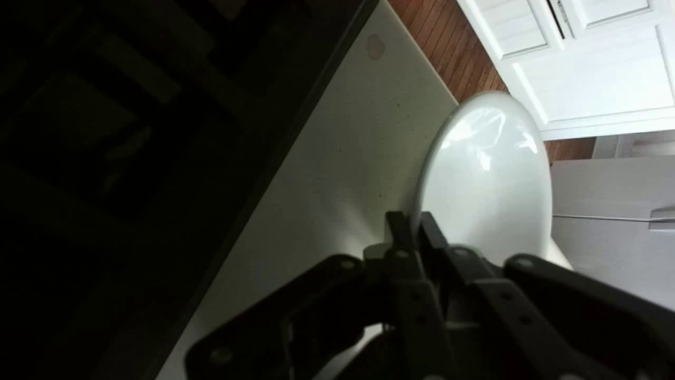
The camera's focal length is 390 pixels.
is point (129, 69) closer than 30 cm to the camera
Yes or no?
Yes.

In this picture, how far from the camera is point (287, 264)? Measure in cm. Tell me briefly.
Maybe 18 cm.

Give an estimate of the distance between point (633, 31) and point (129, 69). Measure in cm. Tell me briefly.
My estimate is 128 cm.

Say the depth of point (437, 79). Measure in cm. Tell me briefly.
I'd estimate 25 cm.

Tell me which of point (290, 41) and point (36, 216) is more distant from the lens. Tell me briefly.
Point (290, 41) is further.

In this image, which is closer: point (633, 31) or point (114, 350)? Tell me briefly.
The nearer one is point (114, 350).

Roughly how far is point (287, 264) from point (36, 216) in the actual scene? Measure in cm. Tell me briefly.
Roughly 10 cm in a straight line.

